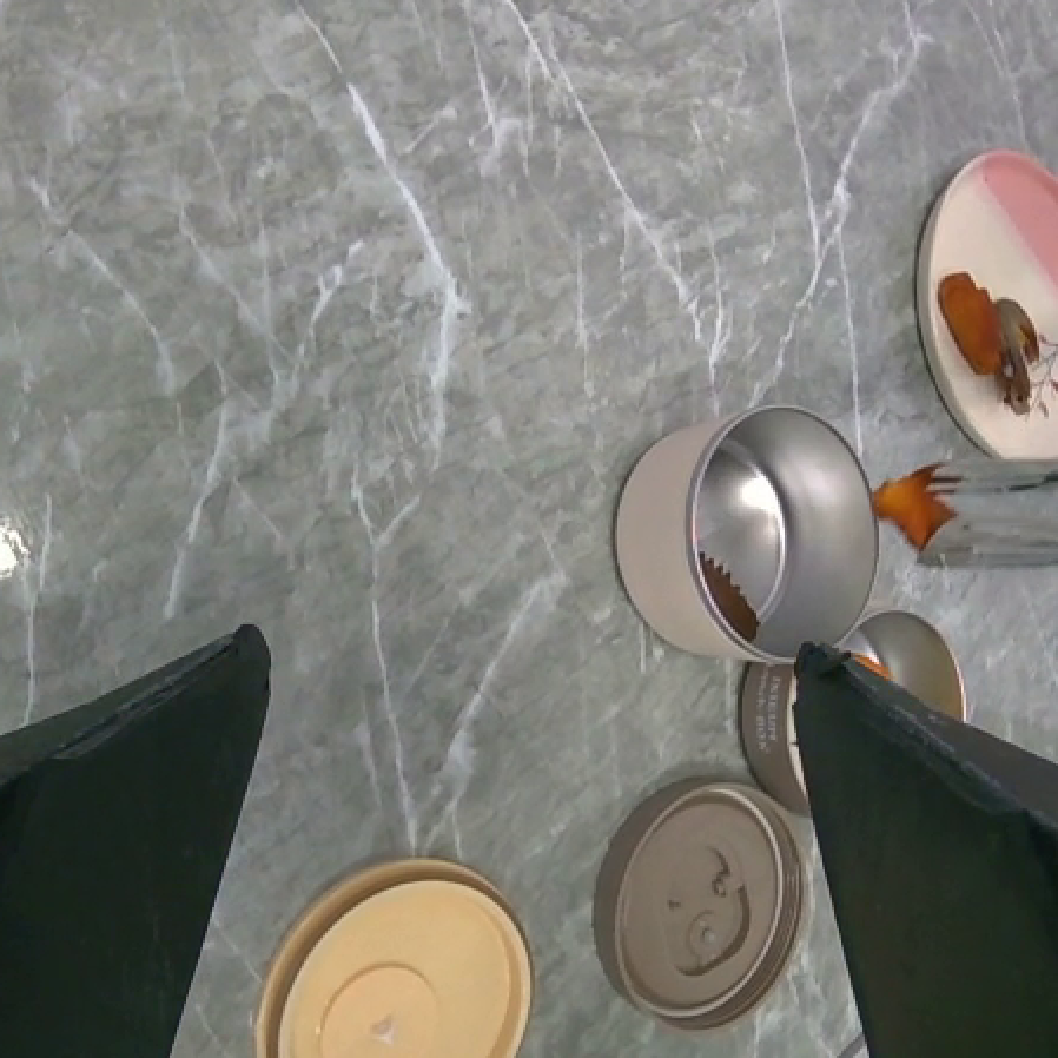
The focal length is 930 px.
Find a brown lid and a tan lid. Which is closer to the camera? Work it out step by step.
Brown lid: at (701, 875), depth ≈ 44.6 cm
Tan lid: at (397, 990), depth ≈ 36.1 cm
Depths: 36.1 < 44.6
Closer to the camera: tan lid
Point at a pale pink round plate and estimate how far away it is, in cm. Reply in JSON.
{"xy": [1009, 225], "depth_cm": 60.3}
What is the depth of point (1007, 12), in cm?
62.6
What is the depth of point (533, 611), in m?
0.412
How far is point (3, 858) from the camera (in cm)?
8.1
